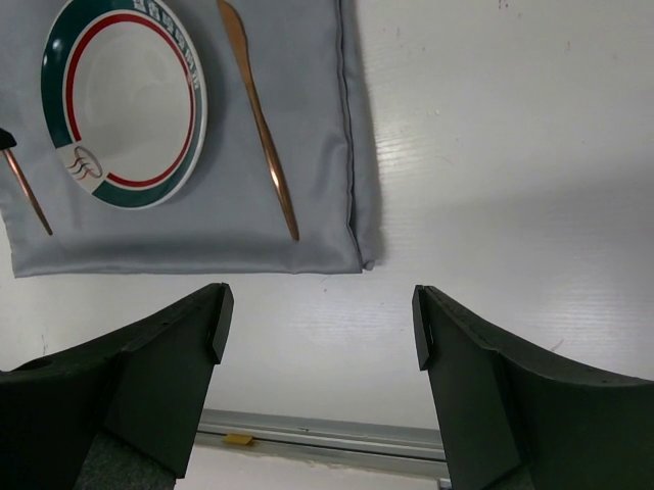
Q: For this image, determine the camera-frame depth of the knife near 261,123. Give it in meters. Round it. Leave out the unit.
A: 0.34
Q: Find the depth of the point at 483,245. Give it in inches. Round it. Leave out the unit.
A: 12
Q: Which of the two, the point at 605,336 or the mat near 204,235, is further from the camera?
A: mat near 204,235
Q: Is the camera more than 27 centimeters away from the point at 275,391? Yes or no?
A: yes
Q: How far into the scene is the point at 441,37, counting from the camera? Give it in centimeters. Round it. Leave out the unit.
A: 28
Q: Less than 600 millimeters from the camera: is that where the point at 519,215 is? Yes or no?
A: yes
